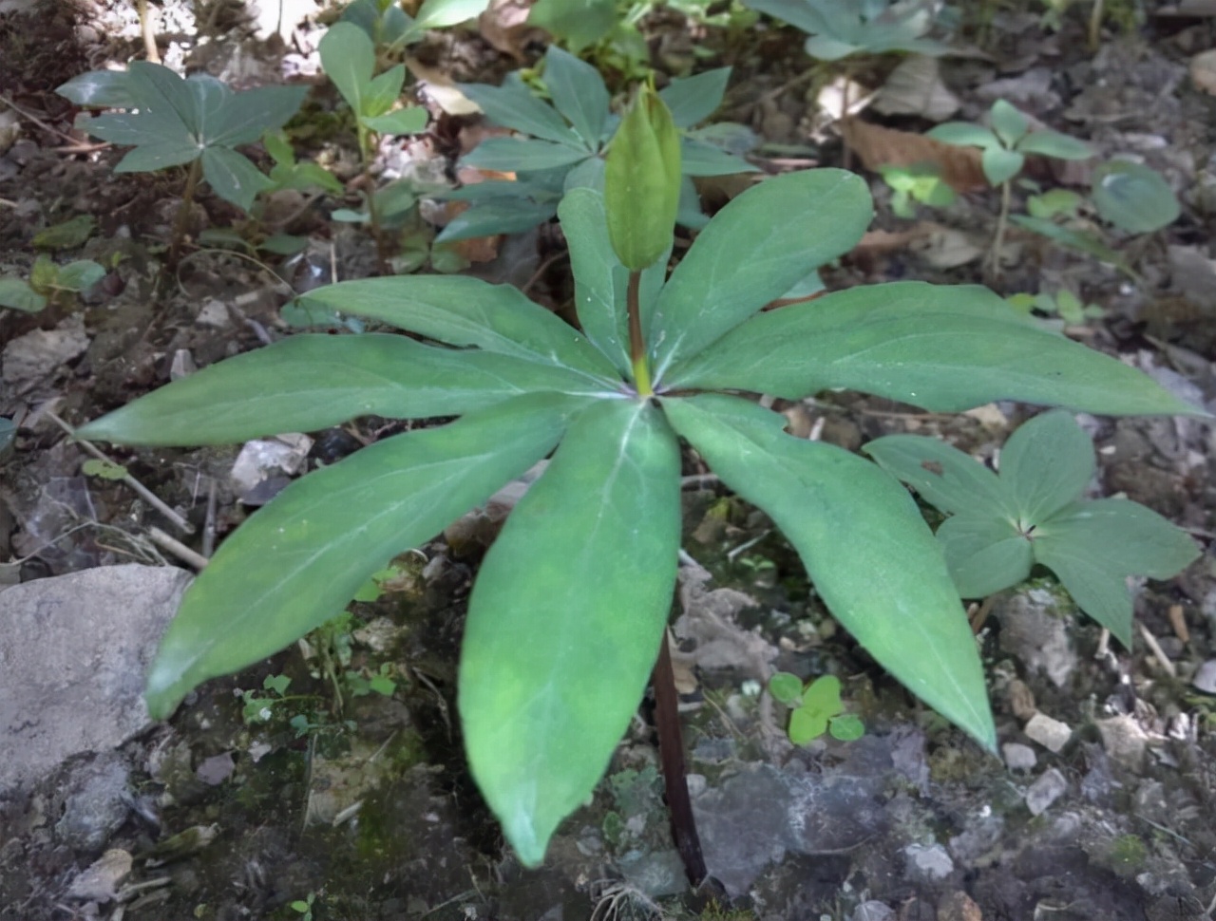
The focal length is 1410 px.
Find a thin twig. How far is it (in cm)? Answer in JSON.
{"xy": [128, 479], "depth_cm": 43.8}
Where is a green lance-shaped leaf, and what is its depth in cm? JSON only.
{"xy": [921, 355], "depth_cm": 31.0}
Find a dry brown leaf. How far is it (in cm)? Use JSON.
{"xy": [915, 153], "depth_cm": 61.6}
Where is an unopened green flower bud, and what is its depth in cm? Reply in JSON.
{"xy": [643, 182], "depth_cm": 28.5}
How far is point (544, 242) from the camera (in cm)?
53.2
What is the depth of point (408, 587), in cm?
43.7
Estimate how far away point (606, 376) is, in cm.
33.0
